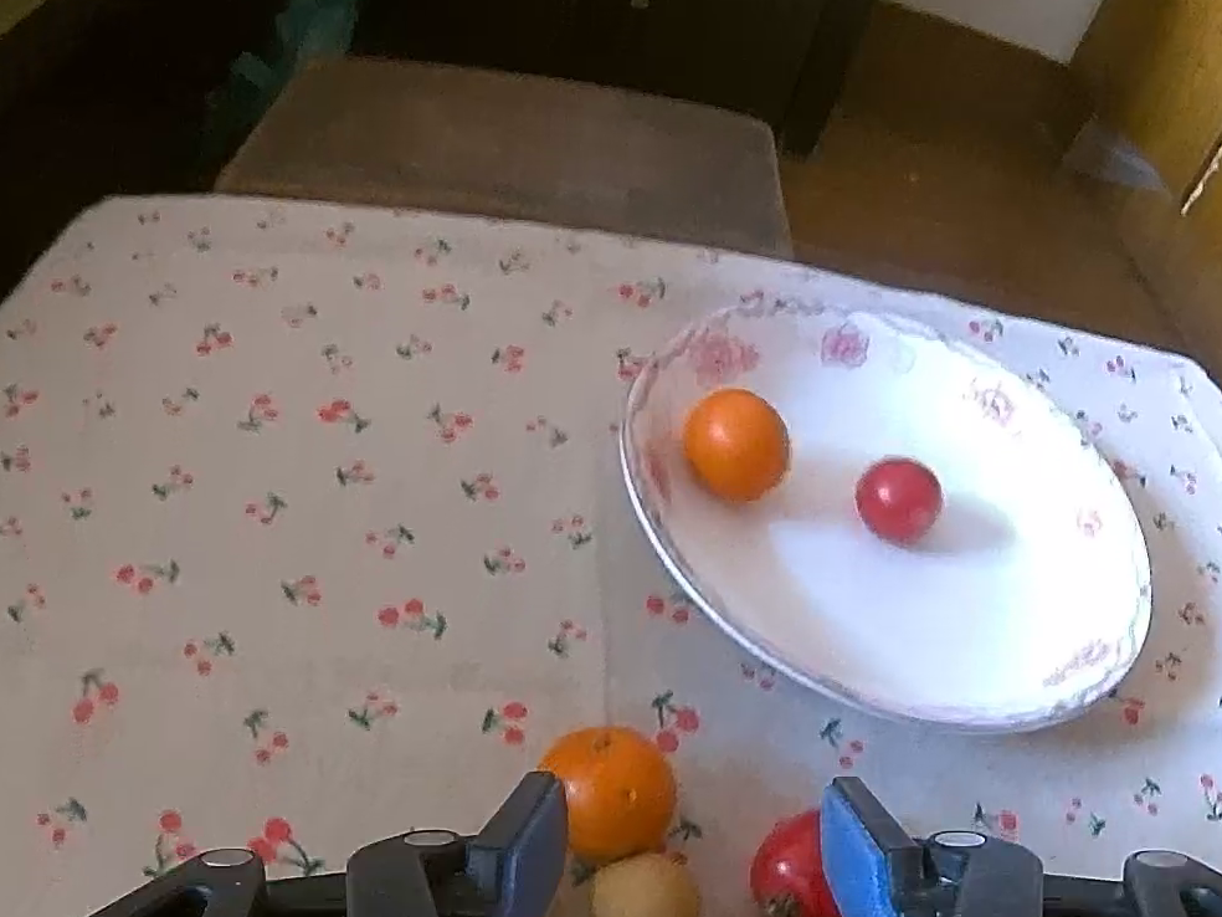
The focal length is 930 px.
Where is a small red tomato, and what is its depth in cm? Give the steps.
Location: (898, 498)
Edge pixels: (864, 473), (934, 525)
Apparent span = √((934 − 864)² + (525 − 473)²) = 87 px
Physical span ≈ 2.9 cm
Depth = focal length × physical span / apparent span = 930 × 2.9 / 87 = 31.0 cm
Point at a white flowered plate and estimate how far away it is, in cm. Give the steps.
Location: (964, 664)
Edge pixels: (632, 394), (1144, 640)
Apparent span = √((1144 − 632)² + (640 − 394)²) = 568 px
Physical span ≈ 18.3 cm
Depth = focal length × physical span / apparent span = 930 × 18.3 / 568 = 30.0 cm
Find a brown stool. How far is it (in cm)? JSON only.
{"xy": [504, 142], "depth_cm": 42.6}
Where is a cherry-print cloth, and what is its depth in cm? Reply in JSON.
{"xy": [206, 515], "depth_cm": 25.8}
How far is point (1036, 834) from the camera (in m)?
0.27
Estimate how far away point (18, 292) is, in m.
0.29
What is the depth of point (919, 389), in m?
0.36
